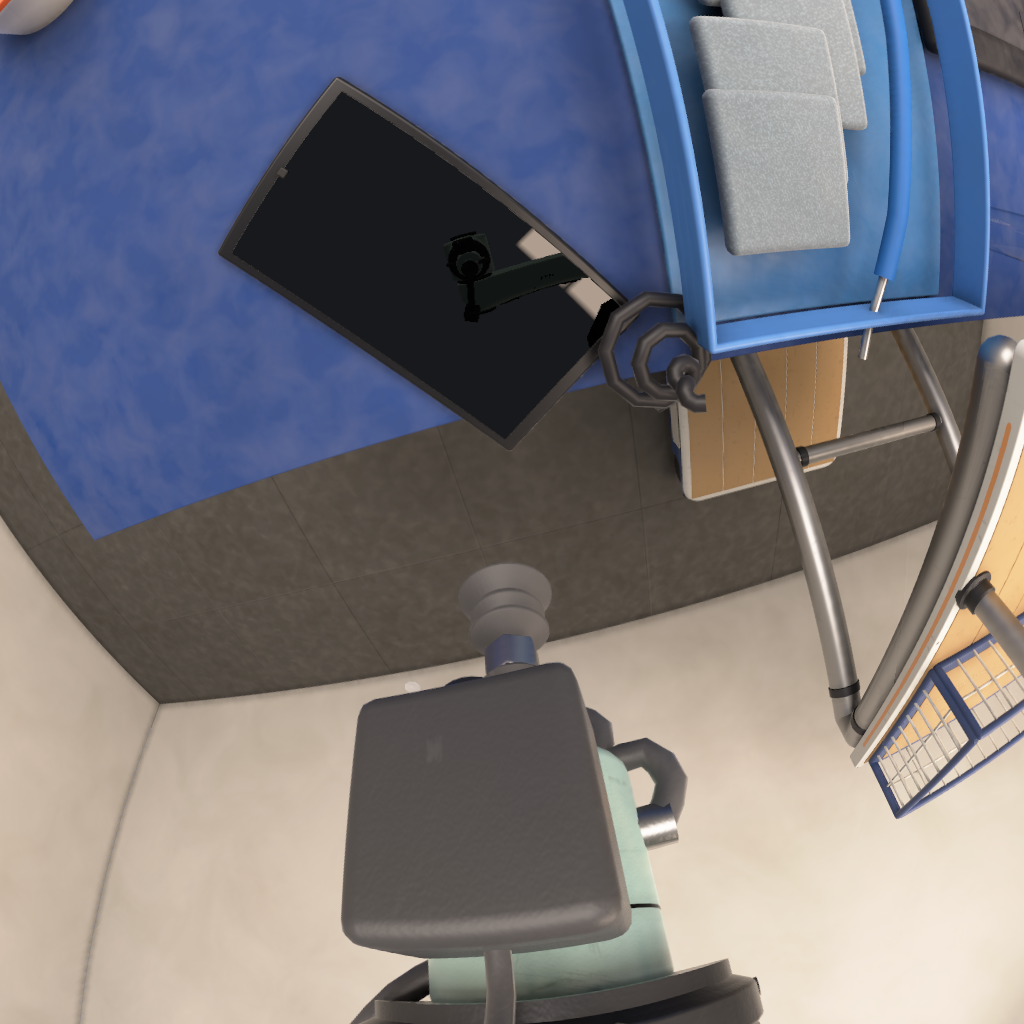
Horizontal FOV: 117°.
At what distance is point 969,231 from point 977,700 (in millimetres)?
735

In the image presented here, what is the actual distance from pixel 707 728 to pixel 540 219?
145.8 cm

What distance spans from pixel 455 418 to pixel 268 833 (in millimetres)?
1670

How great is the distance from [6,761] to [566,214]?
224.2cm

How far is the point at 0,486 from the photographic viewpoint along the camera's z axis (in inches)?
46.12

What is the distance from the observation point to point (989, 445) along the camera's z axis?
0.992 feet

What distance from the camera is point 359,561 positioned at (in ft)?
4.93

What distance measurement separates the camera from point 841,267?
1.261 ft

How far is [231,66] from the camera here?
247 mm

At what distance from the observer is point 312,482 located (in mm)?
1328

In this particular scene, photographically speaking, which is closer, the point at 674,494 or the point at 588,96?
the point at 588,96

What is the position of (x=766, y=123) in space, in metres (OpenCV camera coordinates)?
(0.194, -0.296, 0.268)

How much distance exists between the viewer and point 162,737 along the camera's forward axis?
1744 millimetres

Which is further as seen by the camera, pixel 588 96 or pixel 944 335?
pixel 944 335

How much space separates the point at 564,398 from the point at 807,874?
142.7 centimetres

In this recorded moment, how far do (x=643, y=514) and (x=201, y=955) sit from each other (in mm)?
2079

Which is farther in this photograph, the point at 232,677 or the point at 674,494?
the point at 232,677

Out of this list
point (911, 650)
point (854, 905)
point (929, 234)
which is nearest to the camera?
point (929, 234)

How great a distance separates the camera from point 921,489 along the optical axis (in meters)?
1.57

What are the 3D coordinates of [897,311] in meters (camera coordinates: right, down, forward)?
(0.366, -0.190, 0.353)

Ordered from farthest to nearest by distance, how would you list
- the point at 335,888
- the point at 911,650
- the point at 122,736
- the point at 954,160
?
the point at 122,736 > the point at 335,888 > the point at 911,650 > the point at 954,160

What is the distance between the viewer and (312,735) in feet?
5.44

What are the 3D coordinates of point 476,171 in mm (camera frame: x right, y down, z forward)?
(-28, -264, 328)
